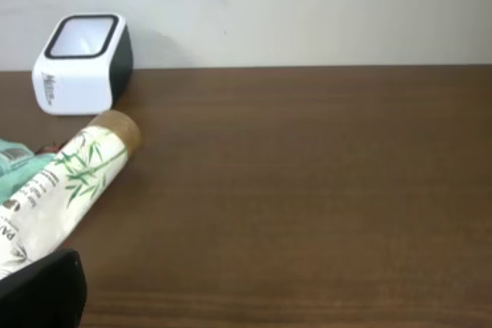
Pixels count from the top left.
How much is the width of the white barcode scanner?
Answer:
~11.6 cm
